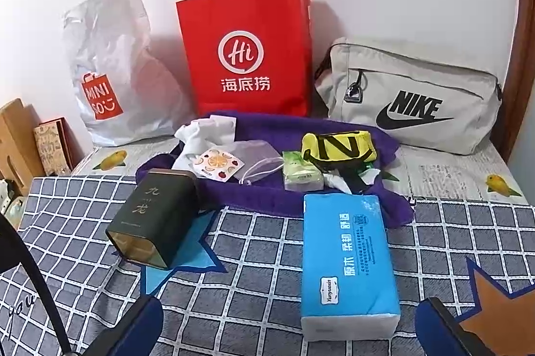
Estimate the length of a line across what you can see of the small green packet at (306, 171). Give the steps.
True size ~ 5.4 cm
Opposite edges: (282, 171), (320, 171)
Size in the image = 320 - 282 = 38 px
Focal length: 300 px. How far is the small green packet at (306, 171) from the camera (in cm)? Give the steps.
Distance = focal length * true size / size in the image = 300 * 5.4 / 38 = 42.6 cm
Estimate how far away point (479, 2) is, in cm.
42.8
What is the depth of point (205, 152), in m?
0.451
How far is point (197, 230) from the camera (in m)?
0.390
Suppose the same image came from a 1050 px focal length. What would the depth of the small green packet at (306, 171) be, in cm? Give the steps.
Distance = focal length * true size / size in the image = 1050 * 5.4 / 38 = 149.2 cm
